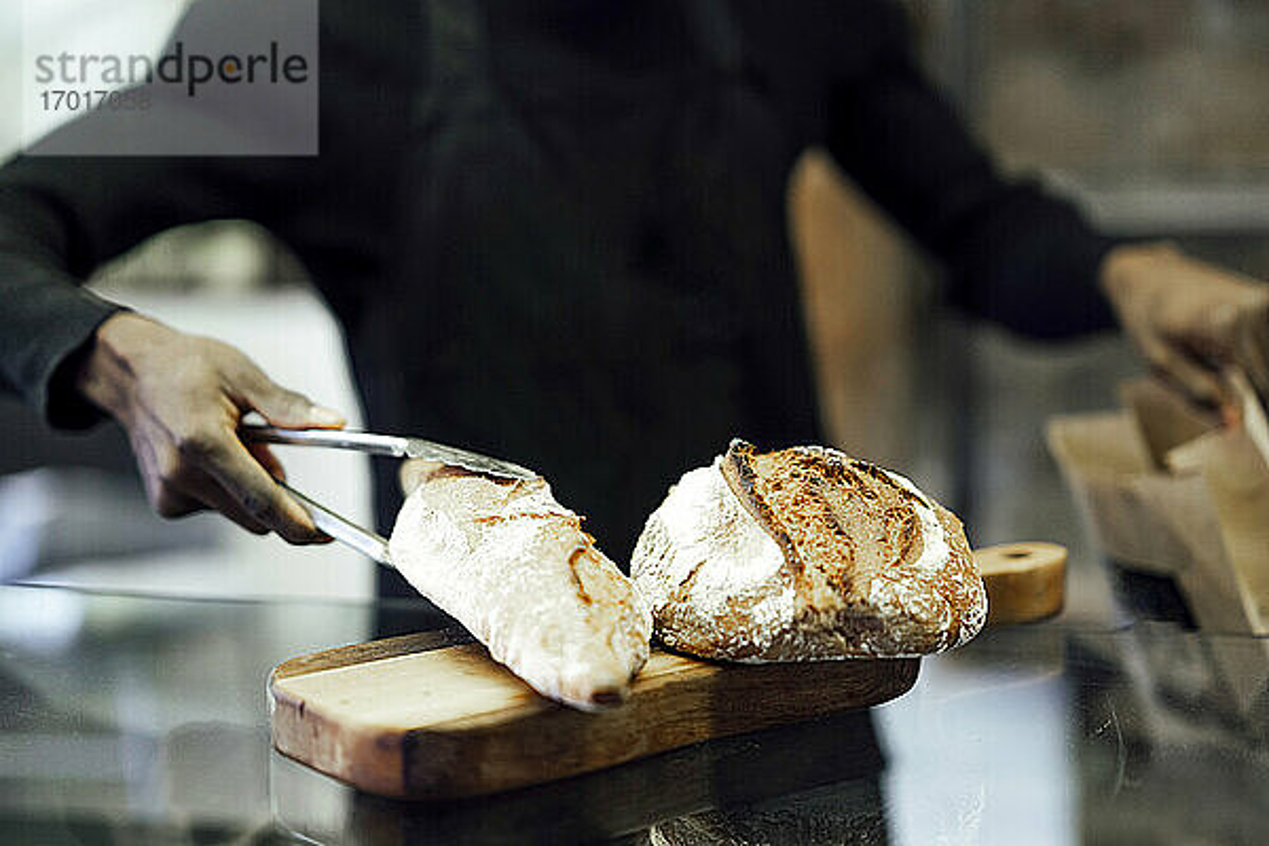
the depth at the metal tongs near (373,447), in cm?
121.1 centimeters
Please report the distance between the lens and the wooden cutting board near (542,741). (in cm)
106.5 centimeters
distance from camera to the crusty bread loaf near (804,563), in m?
1.130 meters
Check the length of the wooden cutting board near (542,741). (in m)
0.432 meters
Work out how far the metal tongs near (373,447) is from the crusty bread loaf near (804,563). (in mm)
275 millimeters
